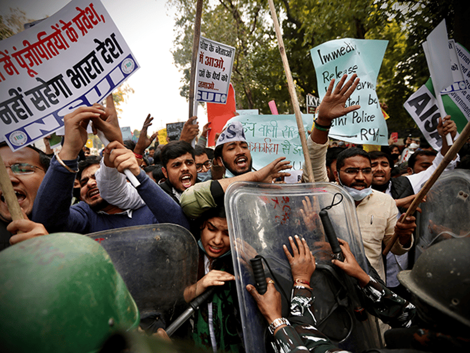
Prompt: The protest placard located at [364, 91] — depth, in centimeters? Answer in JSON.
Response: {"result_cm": 185}

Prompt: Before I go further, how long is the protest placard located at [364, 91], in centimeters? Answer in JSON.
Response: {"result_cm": 63}

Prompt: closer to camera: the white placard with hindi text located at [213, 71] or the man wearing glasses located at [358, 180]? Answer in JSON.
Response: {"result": "man wearing glasses"}

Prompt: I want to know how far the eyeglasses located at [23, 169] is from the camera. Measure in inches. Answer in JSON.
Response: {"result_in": 42}

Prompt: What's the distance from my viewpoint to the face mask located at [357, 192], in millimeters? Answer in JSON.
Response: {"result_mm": 1441}

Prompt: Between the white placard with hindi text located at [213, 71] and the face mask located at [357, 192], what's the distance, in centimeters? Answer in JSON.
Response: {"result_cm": 119}

